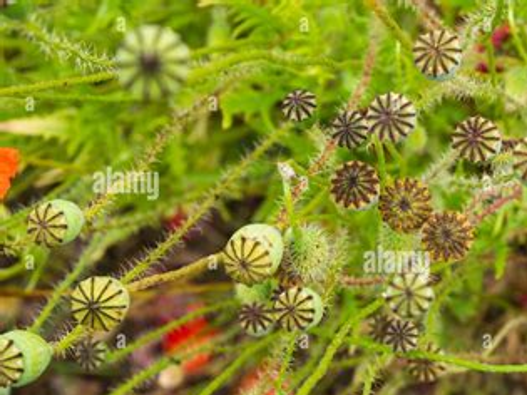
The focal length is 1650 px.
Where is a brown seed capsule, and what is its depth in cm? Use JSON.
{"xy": [405, 205], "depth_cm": 39.9}
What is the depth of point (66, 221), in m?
0.386
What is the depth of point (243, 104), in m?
0.496
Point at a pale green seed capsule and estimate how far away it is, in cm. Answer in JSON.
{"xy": [253, 253], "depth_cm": 37.4}
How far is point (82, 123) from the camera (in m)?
0.529
